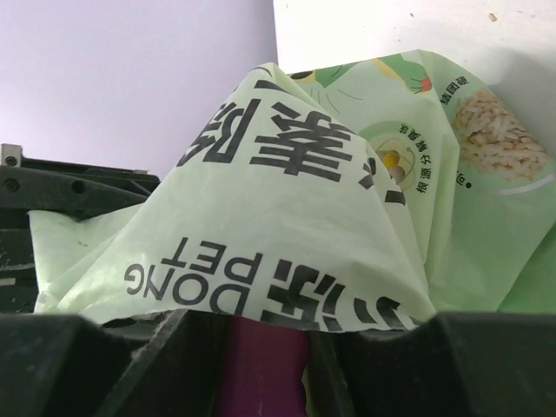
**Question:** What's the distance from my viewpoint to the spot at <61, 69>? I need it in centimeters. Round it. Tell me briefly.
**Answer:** Along the camera's viewing axis, the spot at <61, 69> is 56 centimeters out.

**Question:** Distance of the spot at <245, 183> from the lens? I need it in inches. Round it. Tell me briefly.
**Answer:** Measured from the camera, the spot at <245, 183> is 4 inches away.

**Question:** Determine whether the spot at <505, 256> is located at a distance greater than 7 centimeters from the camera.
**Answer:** Yep.

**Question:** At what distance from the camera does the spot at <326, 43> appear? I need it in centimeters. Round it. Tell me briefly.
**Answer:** From the lens, the spot at <326, 43> is about 37 centimeters away.

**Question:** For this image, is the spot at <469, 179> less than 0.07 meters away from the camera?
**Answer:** Nope.

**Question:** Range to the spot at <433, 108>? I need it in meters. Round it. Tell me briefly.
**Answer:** The camera sees the spot at <433, 108> at a depth of 0.15 meters.

